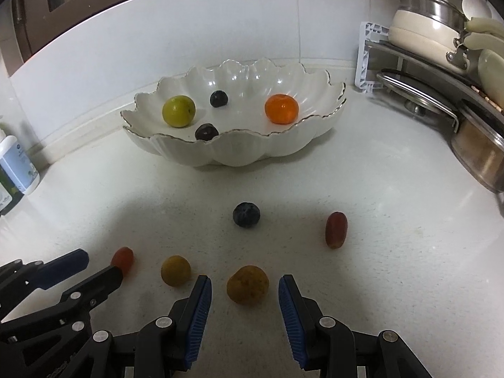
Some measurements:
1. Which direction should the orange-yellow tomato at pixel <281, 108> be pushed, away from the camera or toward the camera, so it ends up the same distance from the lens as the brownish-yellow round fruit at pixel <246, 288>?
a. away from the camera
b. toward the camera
b
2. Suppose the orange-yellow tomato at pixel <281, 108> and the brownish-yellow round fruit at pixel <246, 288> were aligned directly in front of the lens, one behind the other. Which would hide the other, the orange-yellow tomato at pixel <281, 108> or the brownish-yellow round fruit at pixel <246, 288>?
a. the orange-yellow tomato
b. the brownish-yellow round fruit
b
